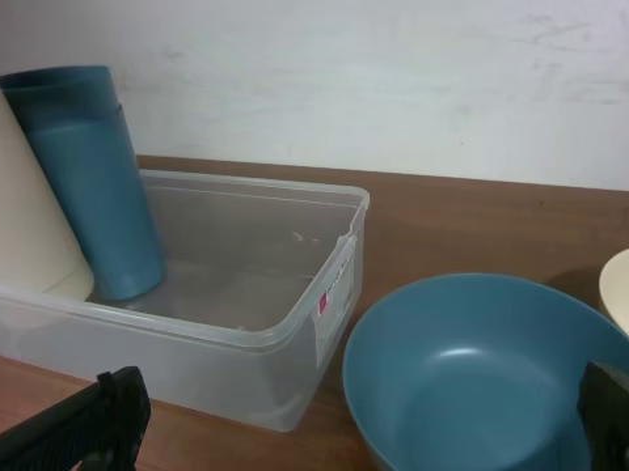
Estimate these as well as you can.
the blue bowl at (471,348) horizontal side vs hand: right
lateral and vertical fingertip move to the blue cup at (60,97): left by 21.0 cm, then up by 3.5 cm
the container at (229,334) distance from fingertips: 14.7 cm
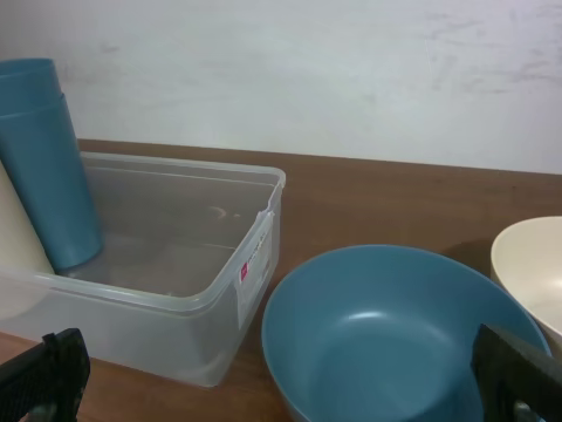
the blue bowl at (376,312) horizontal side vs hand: right
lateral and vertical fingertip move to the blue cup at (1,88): left by 21.4 cm, then up by 3.5 cm
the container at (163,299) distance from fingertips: 14.6 cm
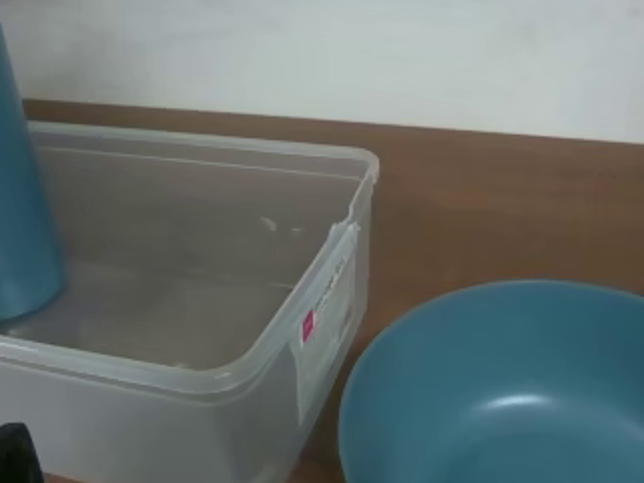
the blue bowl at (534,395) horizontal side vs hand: right
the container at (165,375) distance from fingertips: 14.7 cm
